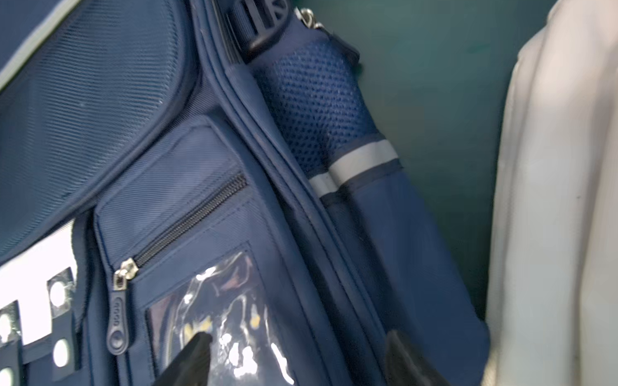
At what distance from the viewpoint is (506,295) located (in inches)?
5.00

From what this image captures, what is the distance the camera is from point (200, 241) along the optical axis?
0.126 m

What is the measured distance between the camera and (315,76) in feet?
0.433

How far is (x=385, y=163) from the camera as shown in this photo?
131mm

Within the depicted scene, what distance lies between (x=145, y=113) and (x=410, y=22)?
0.532 feet

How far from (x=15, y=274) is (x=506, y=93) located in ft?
1.012

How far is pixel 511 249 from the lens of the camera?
12.8cm

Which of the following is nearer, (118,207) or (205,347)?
(205,347)

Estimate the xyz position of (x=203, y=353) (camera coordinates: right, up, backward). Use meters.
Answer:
(-0.034, -0.048, -0.085)

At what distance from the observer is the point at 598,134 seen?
0.122 m

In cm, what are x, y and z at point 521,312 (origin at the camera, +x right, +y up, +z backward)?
(9.0, -4.8, -12.3)

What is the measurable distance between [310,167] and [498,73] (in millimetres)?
113

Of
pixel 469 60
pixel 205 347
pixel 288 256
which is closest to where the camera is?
pixel 205 347

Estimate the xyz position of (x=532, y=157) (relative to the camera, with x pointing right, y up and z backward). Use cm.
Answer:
(9.7, 1.4, -13.0)

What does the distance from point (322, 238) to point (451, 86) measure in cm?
11.4

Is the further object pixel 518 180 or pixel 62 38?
pixel 62 38

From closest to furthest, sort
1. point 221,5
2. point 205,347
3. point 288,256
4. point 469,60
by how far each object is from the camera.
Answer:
point 205,347, point 288,256, point 221,5, point 469,60

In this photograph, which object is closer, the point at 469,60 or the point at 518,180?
the point at 518,180

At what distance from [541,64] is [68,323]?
0.268 meters

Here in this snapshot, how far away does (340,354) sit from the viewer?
0.358ft

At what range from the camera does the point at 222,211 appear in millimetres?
123

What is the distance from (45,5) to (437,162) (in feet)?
0.782

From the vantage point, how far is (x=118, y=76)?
0.459 feet
